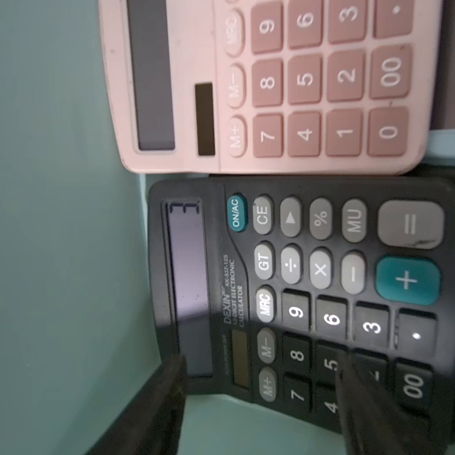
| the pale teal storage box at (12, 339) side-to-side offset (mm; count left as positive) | 95 |
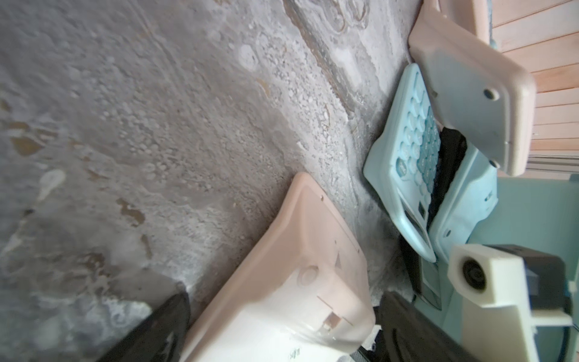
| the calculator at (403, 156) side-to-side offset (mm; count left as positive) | -95 |
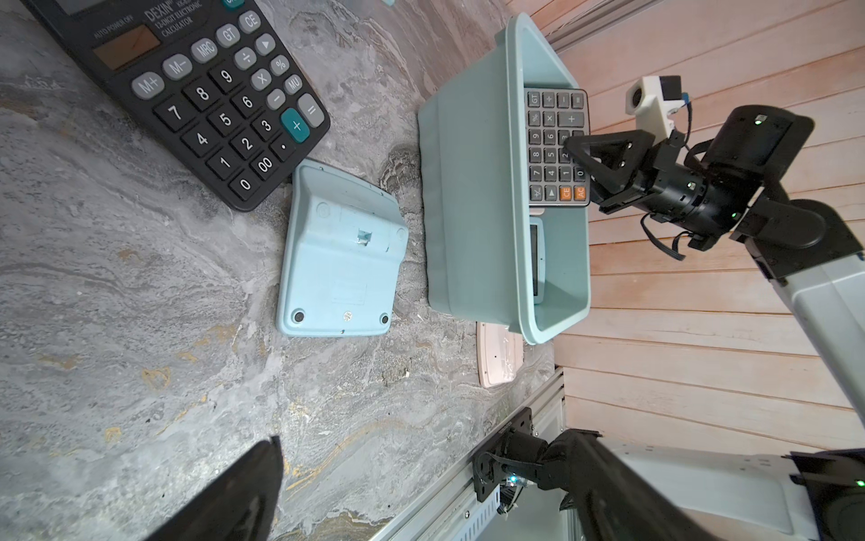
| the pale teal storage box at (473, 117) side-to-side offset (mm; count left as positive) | -49 |
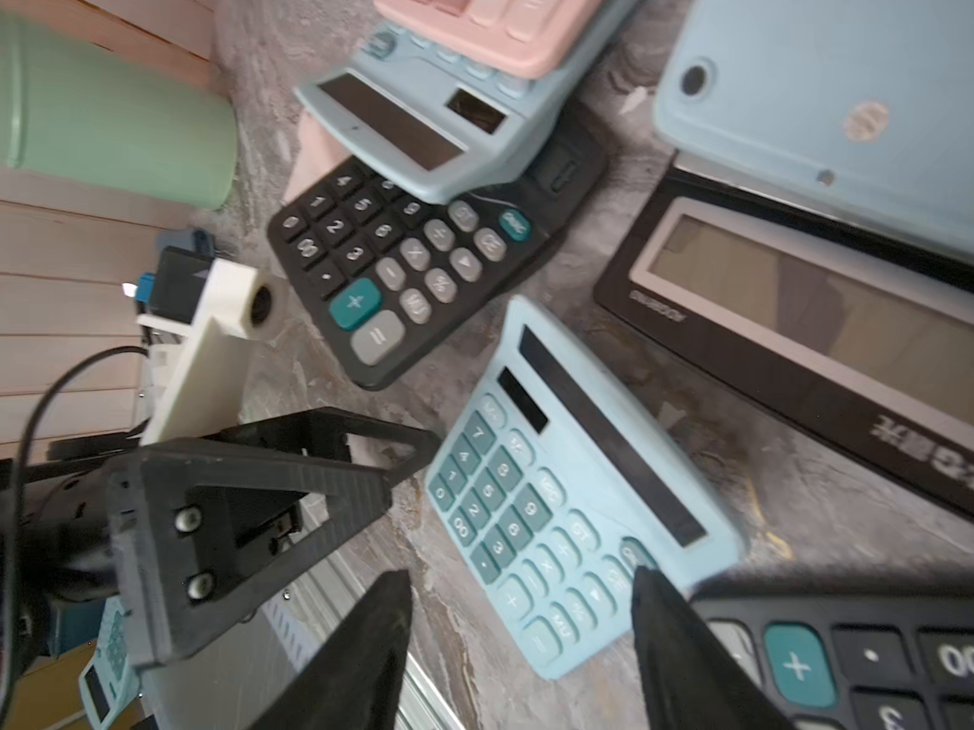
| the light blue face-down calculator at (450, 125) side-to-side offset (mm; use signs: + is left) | 33 |
